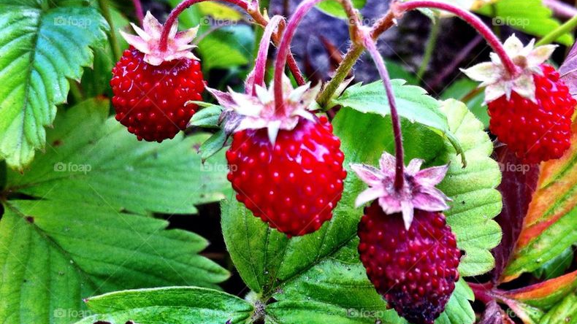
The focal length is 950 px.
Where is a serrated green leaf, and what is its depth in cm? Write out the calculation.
Position in the image: (336, 234)
Endpoints: (231, 252), (494, 162)
Size in the image = √((494 - 231)² + (252 - 162)²) = 278 px
Real size ≈ 3.1 cm
Depth = focal length · real size / size in the image = 950 · 3.1 / 278 = 10.6 cm
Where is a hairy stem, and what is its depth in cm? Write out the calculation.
Position in the image: (393, 109)
Endpoints: (368, 31), (403, 184)
Size in the image = √((403 - 368)² + (184 - 31)²) = 157 px
Real size ≈ 1.5 cm
Depth = focal length · real size / size in the image = 950 · 1.5 / 157 = 9.1 cm
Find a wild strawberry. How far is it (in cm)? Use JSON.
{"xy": [408, 239], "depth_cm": 9.2}
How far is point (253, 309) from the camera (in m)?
0.11
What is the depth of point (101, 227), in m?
0.12
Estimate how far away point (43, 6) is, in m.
0.12
